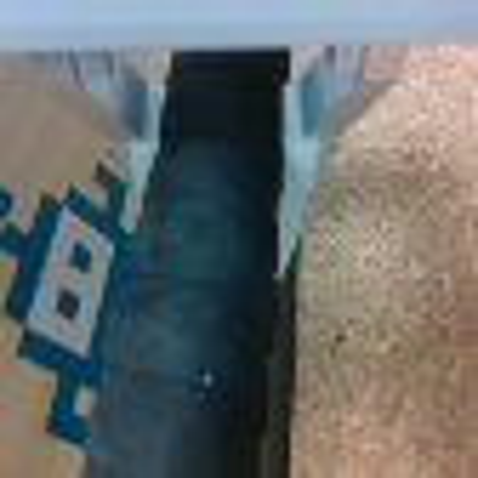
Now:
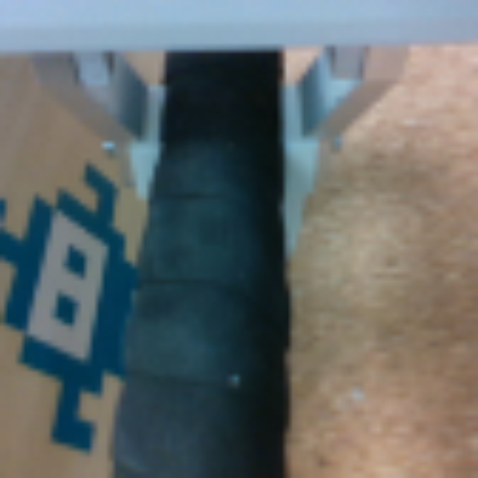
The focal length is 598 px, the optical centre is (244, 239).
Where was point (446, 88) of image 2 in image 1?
out of view
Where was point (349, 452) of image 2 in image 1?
out of view
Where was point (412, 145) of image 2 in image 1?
out of view
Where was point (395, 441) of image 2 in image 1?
out of view
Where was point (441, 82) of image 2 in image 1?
out of view
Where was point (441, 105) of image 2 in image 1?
out of view
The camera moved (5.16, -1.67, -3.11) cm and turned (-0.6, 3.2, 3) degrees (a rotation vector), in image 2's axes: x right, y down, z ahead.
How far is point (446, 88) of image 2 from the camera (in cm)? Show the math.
In image 1: out of view, so can't triangulate
Depth ≈ 30.0 cm
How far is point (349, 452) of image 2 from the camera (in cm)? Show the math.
In image 1: out of view, so can't triangulate
Depth ≈ 23.8 cm
